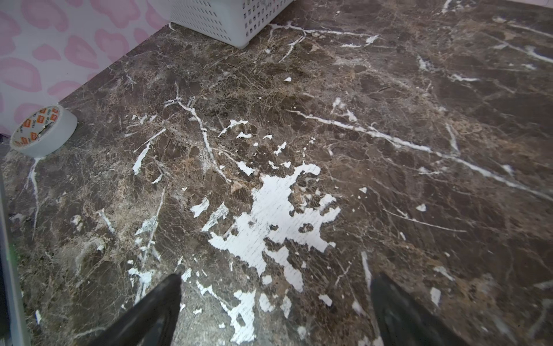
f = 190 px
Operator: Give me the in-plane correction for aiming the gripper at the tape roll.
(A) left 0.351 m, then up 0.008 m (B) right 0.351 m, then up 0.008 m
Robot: A
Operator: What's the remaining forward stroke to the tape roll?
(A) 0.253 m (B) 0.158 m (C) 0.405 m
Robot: A
